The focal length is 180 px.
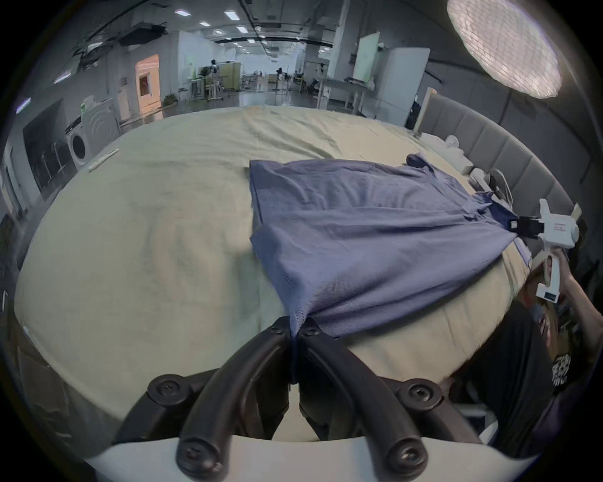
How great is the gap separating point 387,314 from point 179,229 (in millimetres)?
257

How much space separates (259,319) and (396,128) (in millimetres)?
1207

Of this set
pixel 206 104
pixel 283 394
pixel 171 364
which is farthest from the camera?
pixel 206 104

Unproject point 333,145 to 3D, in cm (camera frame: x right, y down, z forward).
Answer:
(8.4, -25.3, 42.1)

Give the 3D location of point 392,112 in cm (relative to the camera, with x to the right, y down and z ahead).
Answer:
(158.9, -227.5, 233.4)

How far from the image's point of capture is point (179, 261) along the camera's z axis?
172mm

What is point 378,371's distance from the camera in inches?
4.91

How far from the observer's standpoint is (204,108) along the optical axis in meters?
2.978

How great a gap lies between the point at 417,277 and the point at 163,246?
0.290 meters

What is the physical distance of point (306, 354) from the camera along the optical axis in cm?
7.2

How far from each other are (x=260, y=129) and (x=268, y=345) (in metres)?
0.557

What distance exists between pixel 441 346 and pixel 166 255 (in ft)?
1.114

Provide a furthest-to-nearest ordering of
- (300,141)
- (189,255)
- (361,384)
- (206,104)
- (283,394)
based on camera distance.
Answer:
1. (206,104)
2. (300,141)
3. (189,255)
4. (283,394)
5. (361,384)

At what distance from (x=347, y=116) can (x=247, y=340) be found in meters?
1.028

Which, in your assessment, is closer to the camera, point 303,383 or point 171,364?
point 303,383

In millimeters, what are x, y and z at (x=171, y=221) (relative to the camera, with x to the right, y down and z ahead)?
(-182, -29, 206)

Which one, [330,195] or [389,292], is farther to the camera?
[330,195]

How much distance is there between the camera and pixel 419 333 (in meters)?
0.149

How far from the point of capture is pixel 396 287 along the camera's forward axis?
14.2 cm

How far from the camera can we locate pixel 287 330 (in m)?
0.086

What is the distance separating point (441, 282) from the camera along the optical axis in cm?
15.1

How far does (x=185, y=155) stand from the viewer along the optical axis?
12.92 inches

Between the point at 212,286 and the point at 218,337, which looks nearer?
the point at 218,337
